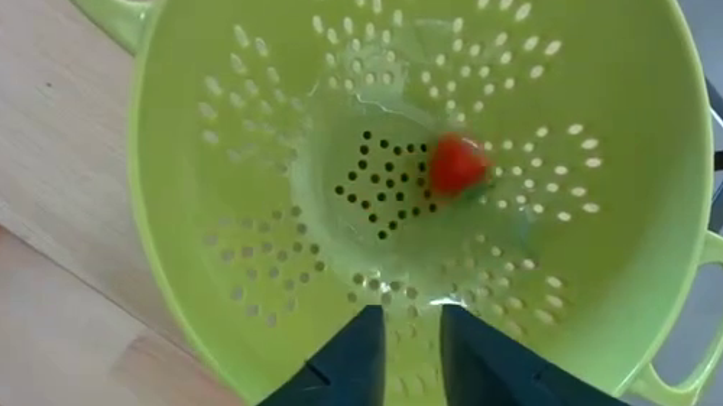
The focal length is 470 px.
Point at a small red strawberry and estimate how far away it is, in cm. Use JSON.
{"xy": [459, 161], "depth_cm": 17.1}
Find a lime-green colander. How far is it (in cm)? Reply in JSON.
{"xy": [304, 88], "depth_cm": 15.1}
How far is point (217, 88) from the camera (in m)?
0.123
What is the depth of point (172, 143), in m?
0.105
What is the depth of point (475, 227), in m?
0.180
